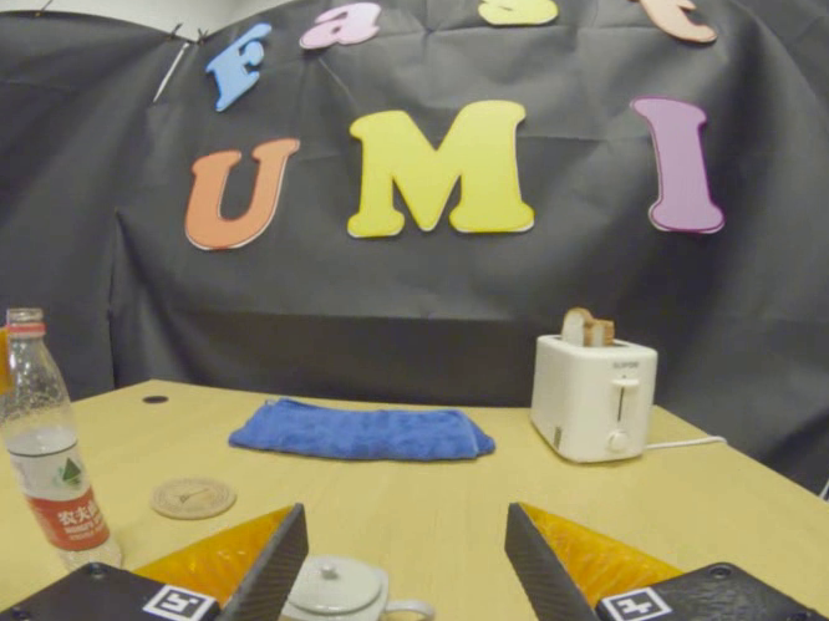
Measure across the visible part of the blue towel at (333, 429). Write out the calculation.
Real size ≈ 35.5 cm
Opposite edges: (245, 424), (493, 440)
Size in the image = √((493 − 245)² + (440 − 424)²) = 249 px
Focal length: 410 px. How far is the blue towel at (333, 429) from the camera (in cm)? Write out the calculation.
Distance from the camera = focal length × real size / size in the image = 410 × 35.5 / 249 = 58.5 cm
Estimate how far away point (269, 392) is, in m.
0.938
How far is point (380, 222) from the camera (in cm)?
79.7
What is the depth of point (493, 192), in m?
0.711
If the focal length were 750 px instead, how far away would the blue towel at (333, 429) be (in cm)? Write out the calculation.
Distance from the camera = focal length × real size / size in the image = 750 × 35.5 / 249 = 106.9 cm
